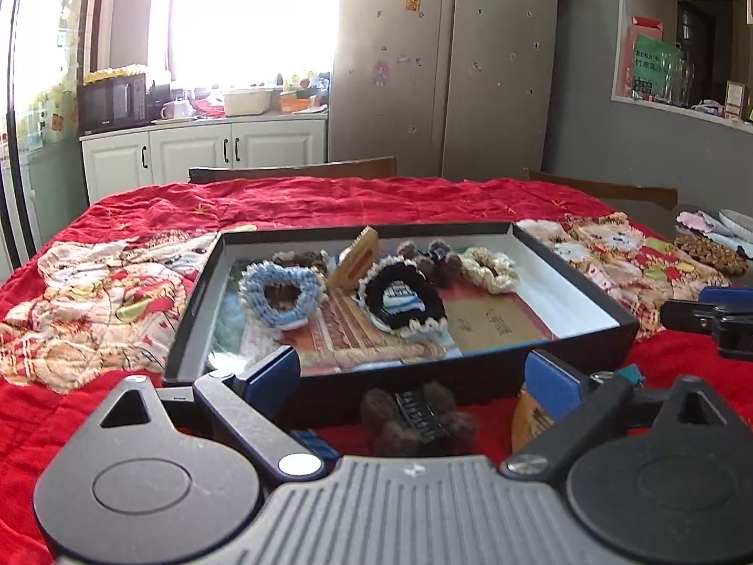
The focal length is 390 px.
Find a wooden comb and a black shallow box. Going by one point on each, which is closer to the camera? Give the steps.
Wooden comb: pixel (360, 258), depth ≈ 32.9 cm
Black shallow box: pixel (573, 347), depth ≈ 23.9 cm
Comparison: 23.9 < 32.9
Answer: black shallow box
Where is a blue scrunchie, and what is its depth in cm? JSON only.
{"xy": [281, 292], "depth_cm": 30.4}
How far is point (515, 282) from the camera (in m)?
0.359
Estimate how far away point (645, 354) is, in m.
0.283
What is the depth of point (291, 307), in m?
0.303
